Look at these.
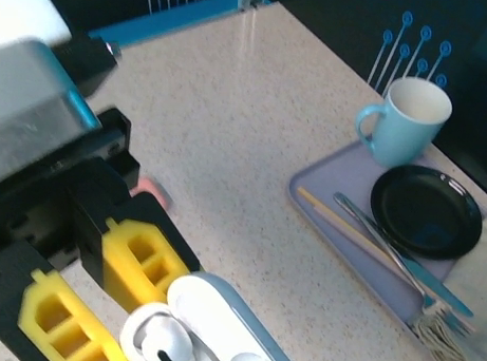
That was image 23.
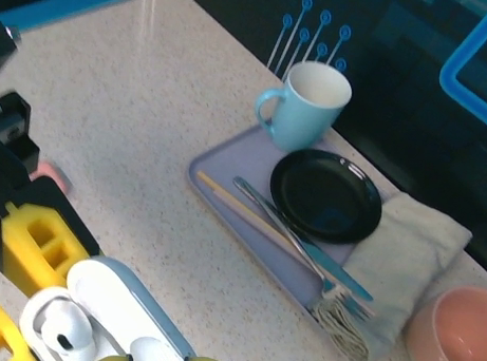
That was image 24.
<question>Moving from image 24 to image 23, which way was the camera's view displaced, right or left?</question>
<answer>Left.</answer>
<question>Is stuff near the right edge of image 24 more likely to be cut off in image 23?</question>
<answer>Yes.</answer>
